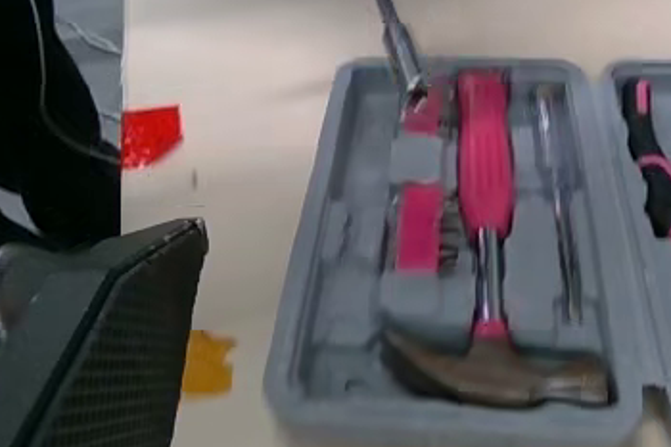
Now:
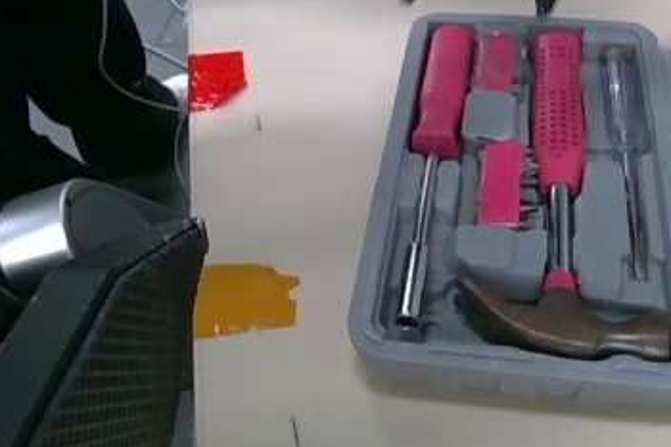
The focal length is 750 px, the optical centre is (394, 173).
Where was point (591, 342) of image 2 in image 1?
[524, 391]
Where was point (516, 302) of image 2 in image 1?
[444, 352]
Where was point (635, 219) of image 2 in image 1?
[568, 259]
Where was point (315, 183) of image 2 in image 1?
[239, 238]
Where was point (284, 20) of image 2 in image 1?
[212, 73]
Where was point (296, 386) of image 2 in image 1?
out of view
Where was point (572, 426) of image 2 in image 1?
out of view
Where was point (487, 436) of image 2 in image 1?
out of view
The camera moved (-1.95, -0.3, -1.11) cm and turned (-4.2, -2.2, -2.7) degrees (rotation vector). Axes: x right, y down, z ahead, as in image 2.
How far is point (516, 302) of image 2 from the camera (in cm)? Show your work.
Match in image 1: (444, 352)
Lens distortion: small
Corrected for the turn = (444, 352) rotated by (4.2, 2.2, 2.7) degrees = (465, 298)
Disparity in x = 465 - 516 = -51 px
Pixels from centre = 465 - 394 = 71 px
Depth = (focal length * move right - pixels from centre * move ahead) / disparity = (750 * (-1.95) - 71 * (-1.11)) / (-51) = (-1462.5 - (-78.81)) / (-51) = -1383.69 / (-51) = 27.1 cm
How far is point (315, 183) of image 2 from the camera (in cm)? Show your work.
Match in image 1: (239, 238)
Lens distortion: small
Corrected for the turn = (239, 238) rotated by (4.2, 2.2, 2.7) degrees = (268, 176)
Disparity in x = 268 - 315 = -47 px
Pixels from centre = 268 - 394 = -126 px
Depth = (focal length * move right - pixels from centre * move ahead) / disparity = (750 * (-1.95) - (-126) * (-1.11)) / (-47) = (-1462.5 - 139.86) / (-47) = -1602.36 / (-47) = 34.1 cm
